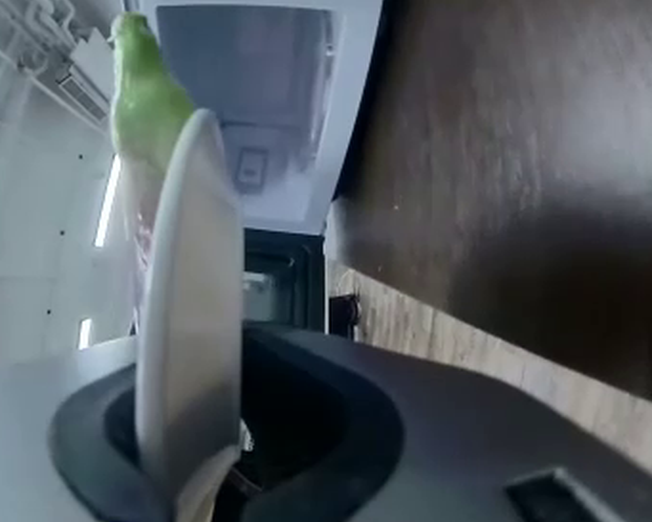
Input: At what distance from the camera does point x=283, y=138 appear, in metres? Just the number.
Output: 0.53
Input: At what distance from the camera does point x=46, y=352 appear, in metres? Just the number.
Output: 2.71
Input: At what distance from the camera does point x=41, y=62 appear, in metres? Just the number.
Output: 1.33
